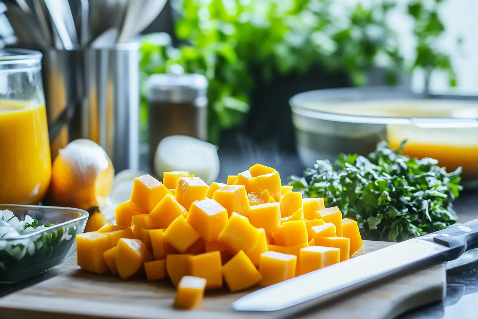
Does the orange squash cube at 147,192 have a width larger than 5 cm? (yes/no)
No

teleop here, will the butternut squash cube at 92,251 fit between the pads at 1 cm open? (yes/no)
No

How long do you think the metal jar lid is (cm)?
Probably 6.9 cm.

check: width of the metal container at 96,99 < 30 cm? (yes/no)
Yes

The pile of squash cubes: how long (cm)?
I make the pile of squash cubes about 20.1 cm.

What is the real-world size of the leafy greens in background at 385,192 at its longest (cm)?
14.0 cm end to end.

